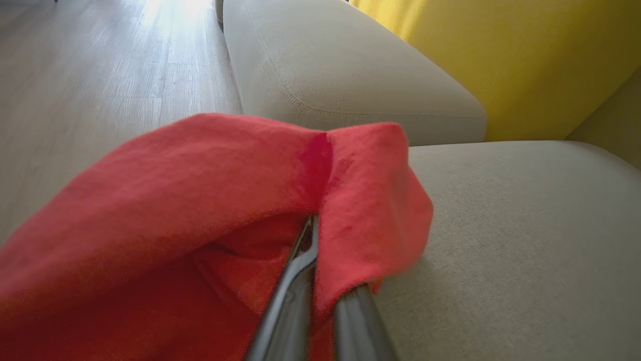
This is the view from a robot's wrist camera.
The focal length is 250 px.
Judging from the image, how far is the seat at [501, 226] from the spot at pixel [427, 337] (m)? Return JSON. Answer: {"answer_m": 0.177}
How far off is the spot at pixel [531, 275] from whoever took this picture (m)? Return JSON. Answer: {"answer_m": 0.239}
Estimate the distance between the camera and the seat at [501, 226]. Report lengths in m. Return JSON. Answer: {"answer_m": 0.281}
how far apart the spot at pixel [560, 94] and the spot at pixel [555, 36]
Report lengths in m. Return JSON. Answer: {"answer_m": 0.127}
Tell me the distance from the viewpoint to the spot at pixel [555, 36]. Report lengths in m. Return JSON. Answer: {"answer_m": 0.504}
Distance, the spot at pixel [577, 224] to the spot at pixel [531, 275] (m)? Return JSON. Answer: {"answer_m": 0.158}
